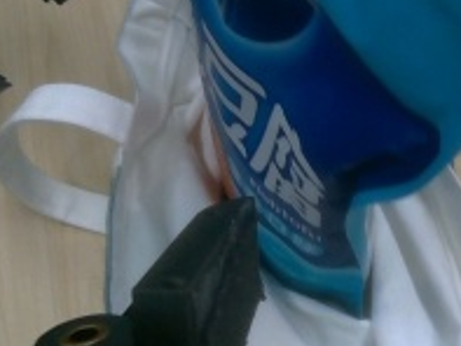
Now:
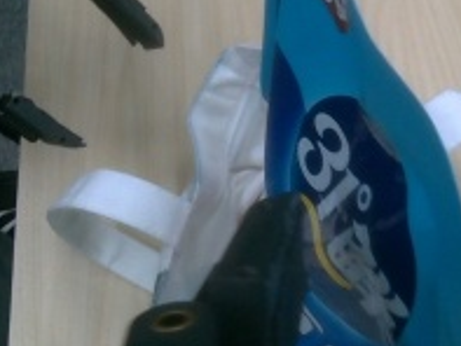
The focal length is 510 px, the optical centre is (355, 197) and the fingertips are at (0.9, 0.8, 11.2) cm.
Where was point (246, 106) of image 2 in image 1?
[173, 38]
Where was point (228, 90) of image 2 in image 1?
[151, 20]
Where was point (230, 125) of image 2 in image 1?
[161, 55]
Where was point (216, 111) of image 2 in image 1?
[144, 41]
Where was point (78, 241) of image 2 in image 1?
[30, 195]
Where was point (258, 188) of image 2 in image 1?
[200, 107]
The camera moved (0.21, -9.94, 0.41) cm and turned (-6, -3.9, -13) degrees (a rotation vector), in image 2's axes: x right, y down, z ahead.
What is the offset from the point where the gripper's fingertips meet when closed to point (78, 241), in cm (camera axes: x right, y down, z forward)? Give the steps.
Same point in image 1: (30, 195)
Lens distortion: small
With the camera's turn undone = (30, 195) rotated by (6, 3.9, 13) degrees = (87, 75)
Parallax in y = 75 - 241 = -166 px
Pixels from centre = 75 - 197 = -122 px
Depth = (focal length · move down - pixels from centre · move ahead) / parallax = (510 · (-9.94) - (-122) · 0.41) / (-166) = (-5069.4 - (-50.02)) / (-166) = -5019.38 / (-166) = 30.2 cm
Right of the camera ≈ -16.6 cm
Down from the camera ≈ 2.6 cm
Offset = (right, down, depth) - fingertips = (-16.6, 2.6, 30.2) - (0.9, 0.8, 11.2) = (-17.5, 1.8, 19.0) cm
Would the fingertips close on that exact spot? no
